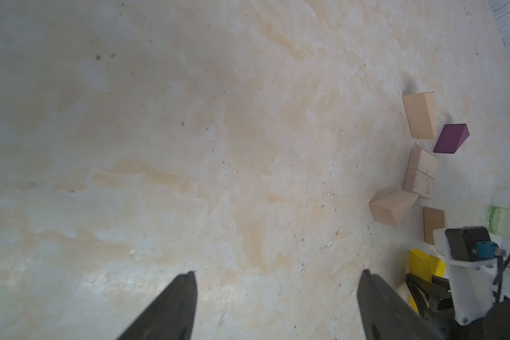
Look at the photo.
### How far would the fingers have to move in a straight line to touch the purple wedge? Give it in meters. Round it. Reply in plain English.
0.40 m in a straight line.

